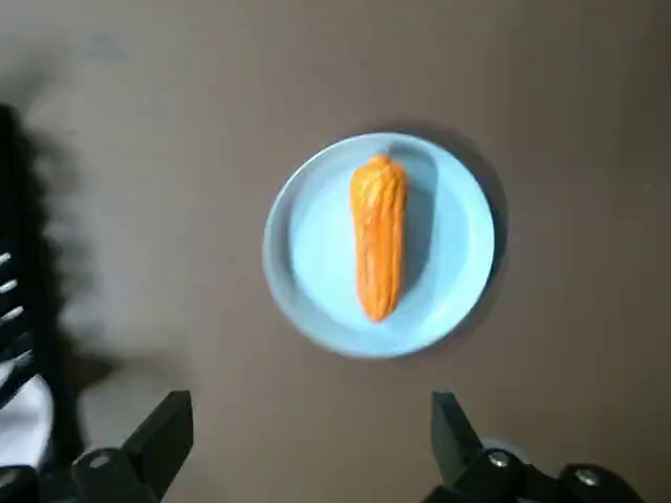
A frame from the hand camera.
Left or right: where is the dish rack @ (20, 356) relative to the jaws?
Left
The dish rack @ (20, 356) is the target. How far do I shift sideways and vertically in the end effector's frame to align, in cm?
25.2 cm to the left, then 5.0 cm down
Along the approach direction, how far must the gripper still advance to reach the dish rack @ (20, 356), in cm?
Approximately 16.9 cm
